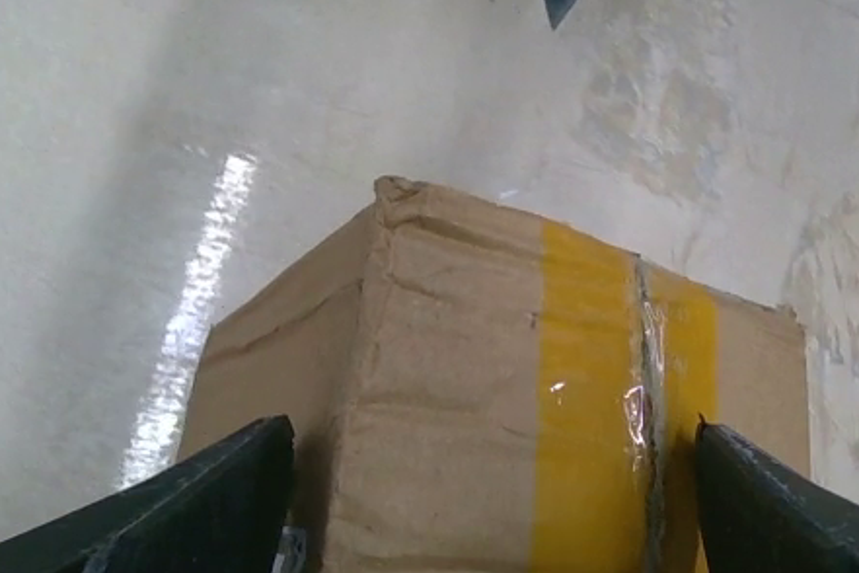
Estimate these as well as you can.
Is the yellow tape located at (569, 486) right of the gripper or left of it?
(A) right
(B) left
(A)
